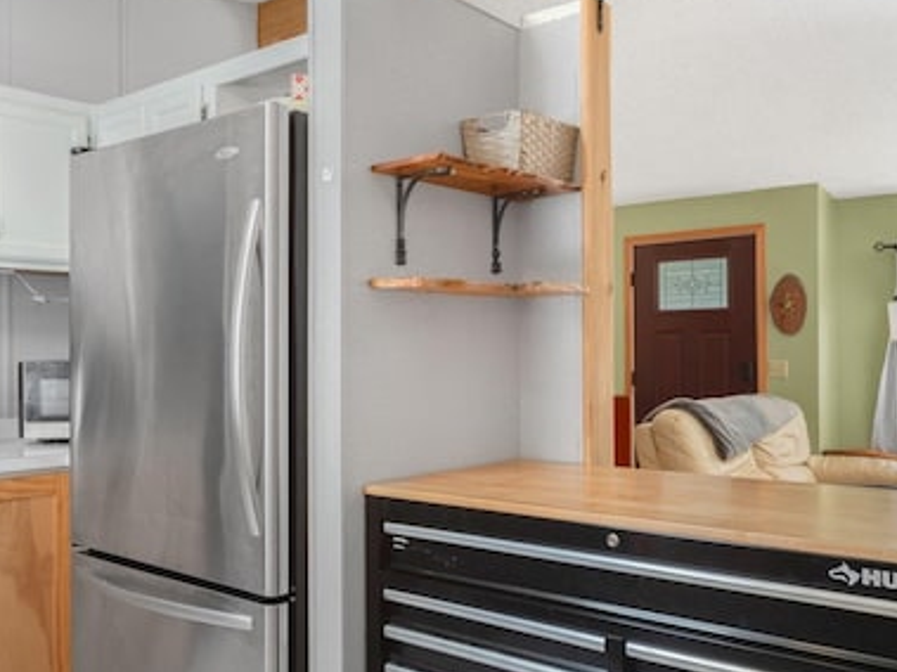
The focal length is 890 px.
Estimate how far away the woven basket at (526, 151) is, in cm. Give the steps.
Endpoints: (459, 127), (577, 154)
Real size ≈ 27.9 cm
Apparent size = √((577 - 459)² + (154 - 127)²) = 121 px
Depth = focal length · real size / apparent size = 890 · 27.9 / 121 = 205.2 cm
